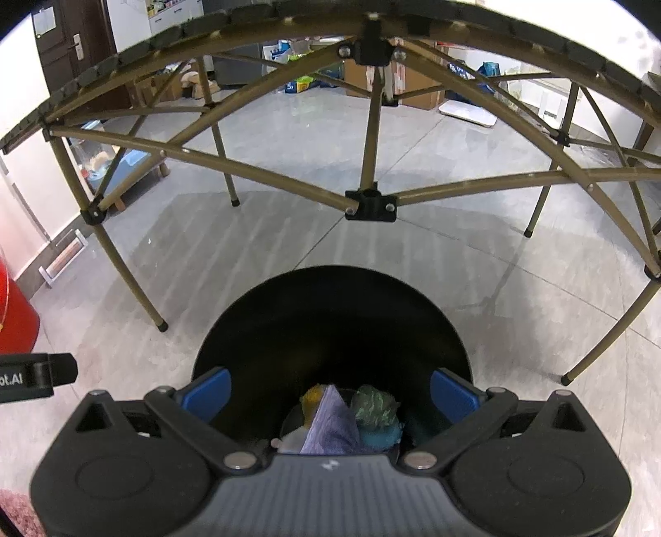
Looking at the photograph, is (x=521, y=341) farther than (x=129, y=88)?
No

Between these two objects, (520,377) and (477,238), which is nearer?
(520,377)

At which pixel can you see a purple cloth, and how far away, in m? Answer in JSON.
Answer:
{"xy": [331, 426], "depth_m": 0.357}

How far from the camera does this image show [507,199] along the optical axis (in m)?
0.816

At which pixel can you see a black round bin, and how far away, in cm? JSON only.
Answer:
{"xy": [331, 314], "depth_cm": 33.4}

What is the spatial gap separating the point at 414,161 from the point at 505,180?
2.716ft

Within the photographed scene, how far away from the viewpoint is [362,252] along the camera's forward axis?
691 millimetres

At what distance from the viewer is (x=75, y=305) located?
64.4 cm

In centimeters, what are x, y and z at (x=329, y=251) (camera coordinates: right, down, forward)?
(-0.7, -10.6, 69.5)

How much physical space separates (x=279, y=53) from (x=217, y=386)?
87.09 inches

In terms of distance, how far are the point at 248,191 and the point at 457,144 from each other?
2.757 feet

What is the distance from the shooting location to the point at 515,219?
0.758 m

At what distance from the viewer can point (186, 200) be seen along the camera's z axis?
88.6cm

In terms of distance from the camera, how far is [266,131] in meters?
1.202

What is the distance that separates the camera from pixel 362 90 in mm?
508

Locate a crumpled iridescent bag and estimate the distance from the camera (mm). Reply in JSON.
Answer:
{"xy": [374, 407], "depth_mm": 388}

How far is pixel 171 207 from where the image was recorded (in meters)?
0.871

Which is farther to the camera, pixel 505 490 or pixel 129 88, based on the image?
pixel 129 88

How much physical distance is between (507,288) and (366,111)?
1.173m

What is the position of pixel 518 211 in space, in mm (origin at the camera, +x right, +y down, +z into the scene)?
(563, -264, 782)
